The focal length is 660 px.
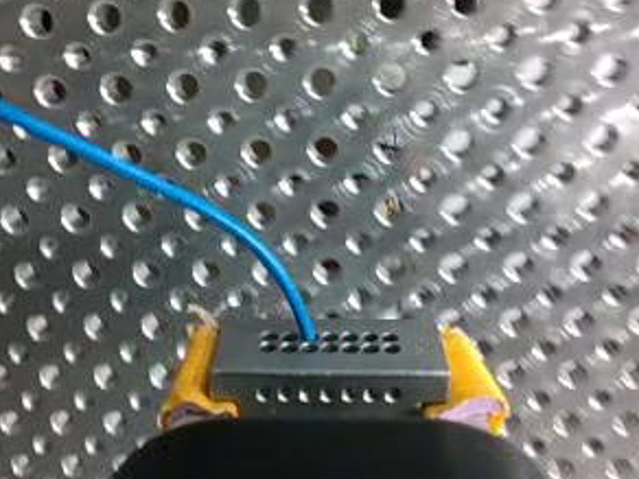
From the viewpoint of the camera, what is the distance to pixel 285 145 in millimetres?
197

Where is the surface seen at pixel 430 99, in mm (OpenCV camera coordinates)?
(32, -40, 190)

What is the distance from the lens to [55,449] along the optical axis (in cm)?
24.7

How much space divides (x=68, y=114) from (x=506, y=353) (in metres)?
0.157

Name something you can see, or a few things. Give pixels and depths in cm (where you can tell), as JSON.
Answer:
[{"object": "blue cable", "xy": [128, 171]}, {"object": "small grey connector", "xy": [329, 364], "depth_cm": 12.4}]

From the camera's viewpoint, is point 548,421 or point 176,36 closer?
point 176,36

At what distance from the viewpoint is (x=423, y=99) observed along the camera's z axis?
0.190 metres

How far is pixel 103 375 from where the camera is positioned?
0.770 ft

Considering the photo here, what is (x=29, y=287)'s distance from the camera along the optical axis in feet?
0.727

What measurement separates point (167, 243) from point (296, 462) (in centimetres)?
13.6

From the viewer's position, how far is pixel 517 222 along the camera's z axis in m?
0.201

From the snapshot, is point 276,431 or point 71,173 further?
point 71,173

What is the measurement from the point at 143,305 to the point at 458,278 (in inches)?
4.11

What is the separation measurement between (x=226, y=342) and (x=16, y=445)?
6.31 inches

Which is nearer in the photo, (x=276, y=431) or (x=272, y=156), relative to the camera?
(x=276, y=431)

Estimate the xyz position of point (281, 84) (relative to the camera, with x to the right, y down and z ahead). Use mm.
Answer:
(-11, -45, 191)

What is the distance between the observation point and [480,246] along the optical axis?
20.5 cm

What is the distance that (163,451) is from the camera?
3.64 inches
